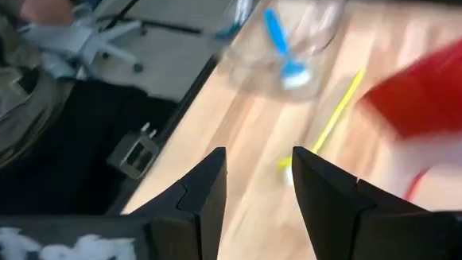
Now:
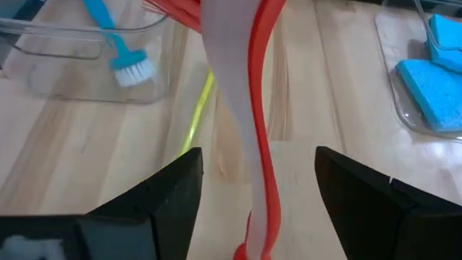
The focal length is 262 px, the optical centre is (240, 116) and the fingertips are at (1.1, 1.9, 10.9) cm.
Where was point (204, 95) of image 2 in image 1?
[342, 105]
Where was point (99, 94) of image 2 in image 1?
[268, 92]
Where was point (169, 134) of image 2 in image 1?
[311, 127]
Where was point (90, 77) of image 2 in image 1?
[266, 81]
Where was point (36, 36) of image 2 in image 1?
[234, 52]
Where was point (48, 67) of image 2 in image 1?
[240, 72]
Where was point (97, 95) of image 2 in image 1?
[267, 93]
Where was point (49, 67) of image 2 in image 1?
[241, 72]
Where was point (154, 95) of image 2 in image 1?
[305, 96]
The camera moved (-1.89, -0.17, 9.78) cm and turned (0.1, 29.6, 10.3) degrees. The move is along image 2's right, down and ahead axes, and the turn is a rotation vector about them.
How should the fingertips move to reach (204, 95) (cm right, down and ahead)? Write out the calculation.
Same point in image 1: (342, 105)
Lens distortion: small
Without the rotation = (342, 105) rotated by (-0.1, -29.6, -10.3) degrees = (199, 101)
Disparity in y = 101 − 95 = 6 px, too small to triangulate
Estimated depth ≈ 28.0 cm
Right of the camera = (x − centre x) × depth / focal length = (204 − 240) × 28.0 / 262 = -3.8 cm
Down from the camera = (y − centre y) × depth / focal length = (95 − 116) × 28.0 / 262 = -2.2 cm
Offset = (right, down, depth) − fingertips = (-3.8, -2.2, 28.0) − (1.1, 1.9, 10.9) = (-4.9, -4.1, 17.1) cm
Between the fingers? no
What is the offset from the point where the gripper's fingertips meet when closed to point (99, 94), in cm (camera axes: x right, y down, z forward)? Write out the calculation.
Same point in image 1: (268, 92)
Lens distortion: small, but the parallax is too slight for a reliable depth
Estimated depth ≈ 26.0 cm
Right of the camera ≈ -14.2 cm
Down from the camera ≈ -2.2 cm
Offset = (right, down, depth) − fingertips = (-14.2, -2.2, 26.0) − (1.1, 1.9, 10.9) = (-15.3, -4.1, 15.1) cm
Between the fingers? no
